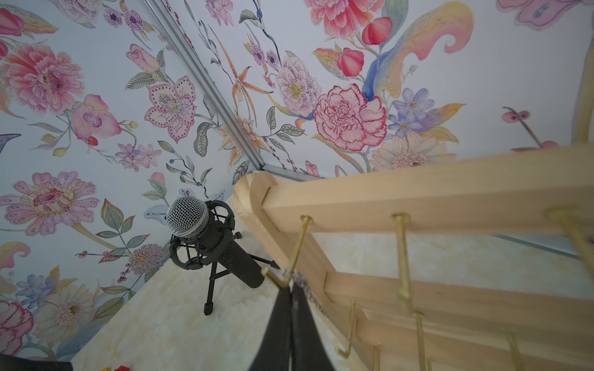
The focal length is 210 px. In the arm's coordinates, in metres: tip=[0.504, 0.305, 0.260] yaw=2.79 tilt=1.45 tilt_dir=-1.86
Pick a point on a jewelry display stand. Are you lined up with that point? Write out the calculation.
Jewelry display stand: pixel (385, 205)
Going straight down, the gripper lands: below the picture
Offset right in the picture ≈ 0.050 m
Offset up in the picture ≈ 0.008 m
Picture right, in the arm's axes = (cos(yaw), sin(yaw)) = (cos(2.79), sin(2.79)) = (-0.939, 0.344)
Picture up, in the arm's axes = (-sin(yaw), cos(yaw)) = (-0.344, -0.939)
Move = offset right × picture right + offset up × picture up = 0.050 × (-0.939, 0.344) + 0.008 × (-0.344, -0.939) = (-0.050, 0.010) m
New position = tip + move = (0.504, 0.305) + (-0.050, 0.010) = (0.454, 0.315) m
Distance to move = √((-0.050)² + 0.010²) = 0.051 m
Lined up (within 0.02 m)? 0.051 ≥ 0.02, so no
